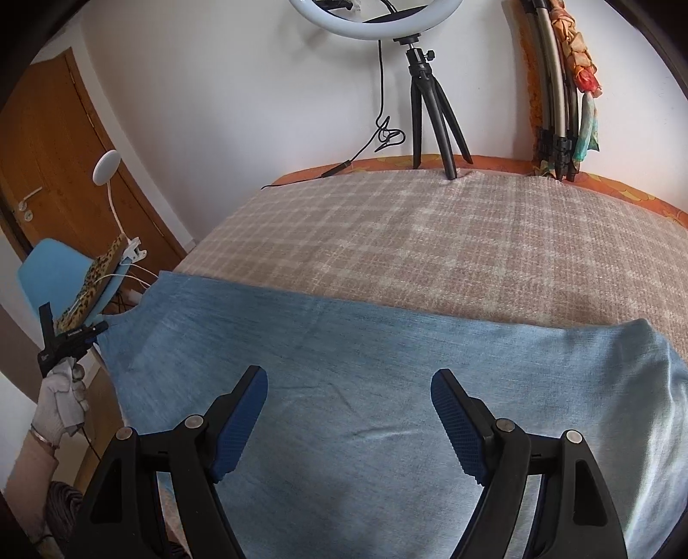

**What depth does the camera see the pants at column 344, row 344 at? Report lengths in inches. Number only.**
7.9

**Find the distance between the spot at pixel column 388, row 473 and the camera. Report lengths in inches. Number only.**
5.1

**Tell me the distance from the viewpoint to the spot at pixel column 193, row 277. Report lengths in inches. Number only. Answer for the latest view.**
15.7

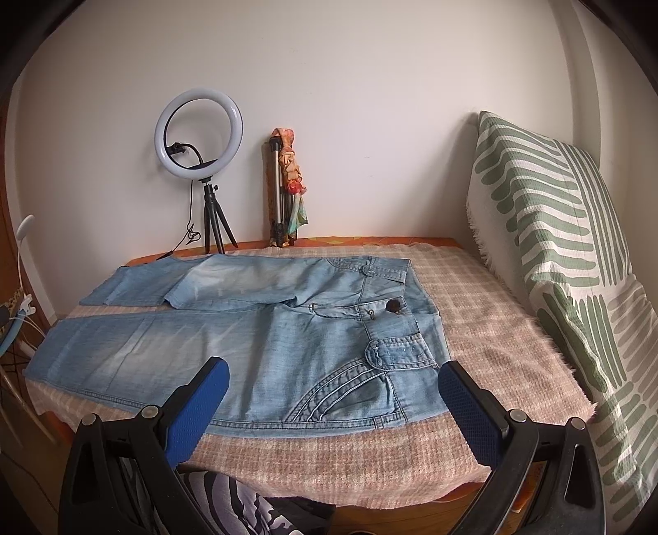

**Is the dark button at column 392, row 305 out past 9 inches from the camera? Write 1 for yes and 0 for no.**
1

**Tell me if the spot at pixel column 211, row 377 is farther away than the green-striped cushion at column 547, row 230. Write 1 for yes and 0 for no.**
0

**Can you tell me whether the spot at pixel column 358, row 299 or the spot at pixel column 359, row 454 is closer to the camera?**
spot at pixel column 359, row 454

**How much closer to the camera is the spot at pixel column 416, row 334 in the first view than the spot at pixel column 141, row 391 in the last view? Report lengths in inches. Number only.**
3.1

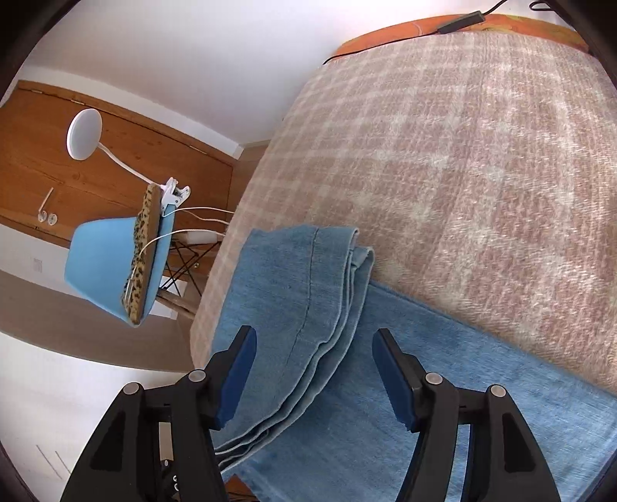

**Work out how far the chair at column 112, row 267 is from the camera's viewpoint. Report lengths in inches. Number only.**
27.0

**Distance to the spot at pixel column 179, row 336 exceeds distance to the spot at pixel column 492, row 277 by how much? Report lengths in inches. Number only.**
52.7

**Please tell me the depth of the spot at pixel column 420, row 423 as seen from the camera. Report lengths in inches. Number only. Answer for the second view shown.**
9.6

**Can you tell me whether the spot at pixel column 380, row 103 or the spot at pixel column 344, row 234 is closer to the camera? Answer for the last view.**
spot at pixel column 344, row 234

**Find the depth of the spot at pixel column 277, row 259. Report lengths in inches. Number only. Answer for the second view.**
23.6

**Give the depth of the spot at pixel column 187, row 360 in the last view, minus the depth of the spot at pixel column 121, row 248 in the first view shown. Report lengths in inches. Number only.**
25.0

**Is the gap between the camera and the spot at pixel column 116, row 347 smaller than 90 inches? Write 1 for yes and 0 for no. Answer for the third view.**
1

